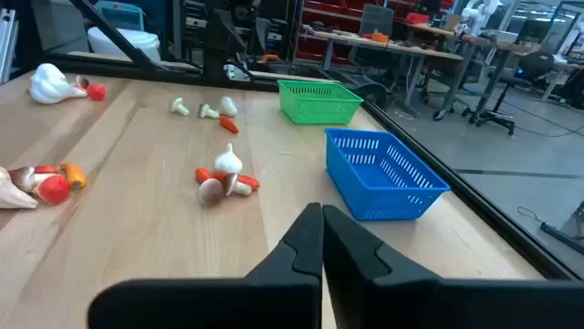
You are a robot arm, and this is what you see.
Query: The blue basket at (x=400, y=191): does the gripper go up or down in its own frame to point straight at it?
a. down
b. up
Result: a
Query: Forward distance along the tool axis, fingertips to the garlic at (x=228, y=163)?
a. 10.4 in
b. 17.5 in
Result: a
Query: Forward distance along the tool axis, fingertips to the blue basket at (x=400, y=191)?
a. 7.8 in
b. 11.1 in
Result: a
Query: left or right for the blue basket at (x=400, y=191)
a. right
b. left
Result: a
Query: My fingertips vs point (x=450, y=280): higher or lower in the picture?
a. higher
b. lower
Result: a
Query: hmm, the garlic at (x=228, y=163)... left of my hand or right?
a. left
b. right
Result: a
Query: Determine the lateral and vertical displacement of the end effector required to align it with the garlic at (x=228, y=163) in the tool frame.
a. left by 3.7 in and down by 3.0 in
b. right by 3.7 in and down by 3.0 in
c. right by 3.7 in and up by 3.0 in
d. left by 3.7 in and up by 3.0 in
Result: a
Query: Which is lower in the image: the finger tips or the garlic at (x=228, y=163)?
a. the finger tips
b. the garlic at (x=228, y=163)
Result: a
